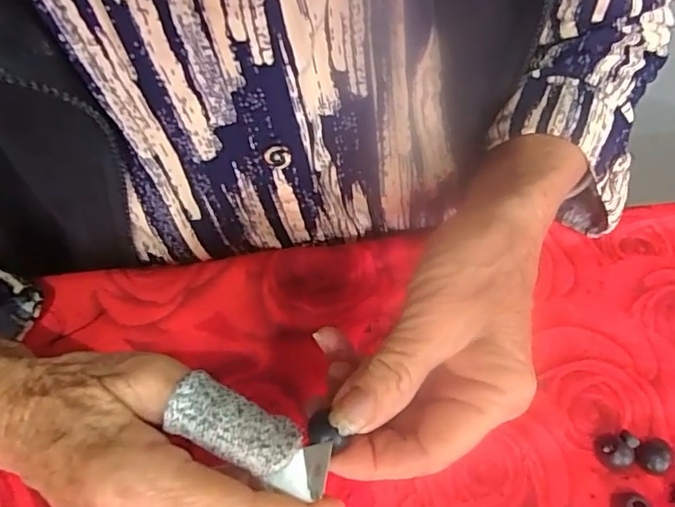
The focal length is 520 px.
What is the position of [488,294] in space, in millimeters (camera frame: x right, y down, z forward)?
(56, 15, 189)

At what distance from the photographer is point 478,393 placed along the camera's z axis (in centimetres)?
18.3

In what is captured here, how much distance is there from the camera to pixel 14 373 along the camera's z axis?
193 millimetres

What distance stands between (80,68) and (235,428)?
0.138m

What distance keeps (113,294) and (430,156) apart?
181 mm

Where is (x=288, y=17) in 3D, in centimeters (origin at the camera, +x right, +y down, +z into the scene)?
(-1.8, -8.5, 19.2)

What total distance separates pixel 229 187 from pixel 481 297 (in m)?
0.128

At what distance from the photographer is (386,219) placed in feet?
0.954

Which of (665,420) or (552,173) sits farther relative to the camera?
(665,420)

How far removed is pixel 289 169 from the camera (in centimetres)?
23.8

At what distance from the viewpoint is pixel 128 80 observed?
0.659 ft

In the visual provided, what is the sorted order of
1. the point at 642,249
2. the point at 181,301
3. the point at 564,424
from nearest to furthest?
the point at 564,424
the point at 181,301
the point at 642,249

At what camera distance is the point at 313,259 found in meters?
0.284

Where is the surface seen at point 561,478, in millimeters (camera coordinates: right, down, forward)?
(107, 107, 237)

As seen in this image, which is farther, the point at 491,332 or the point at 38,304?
the point at 38,304

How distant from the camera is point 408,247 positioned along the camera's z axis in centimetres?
29.3

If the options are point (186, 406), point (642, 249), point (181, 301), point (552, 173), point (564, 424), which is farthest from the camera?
point (642, 249)

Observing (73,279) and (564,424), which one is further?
(73,279)

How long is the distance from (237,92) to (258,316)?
117 millimetres

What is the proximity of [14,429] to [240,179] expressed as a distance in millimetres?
133

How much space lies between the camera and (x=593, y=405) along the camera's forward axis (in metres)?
0.252

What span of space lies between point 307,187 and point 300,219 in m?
0.025

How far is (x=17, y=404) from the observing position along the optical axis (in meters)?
0.184
